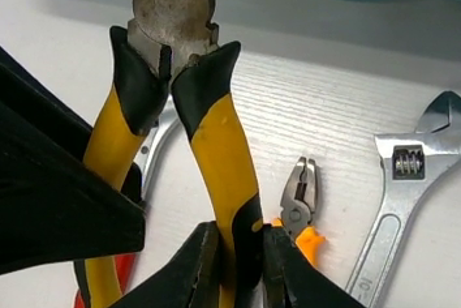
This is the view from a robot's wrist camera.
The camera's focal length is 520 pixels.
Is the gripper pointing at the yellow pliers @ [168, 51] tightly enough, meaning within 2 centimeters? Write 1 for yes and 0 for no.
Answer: 0
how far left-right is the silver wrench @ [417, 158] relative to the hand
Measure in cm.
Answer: right by 11.4
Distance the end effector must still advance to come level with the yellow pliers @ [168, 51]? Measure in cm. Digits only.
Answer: 2.1
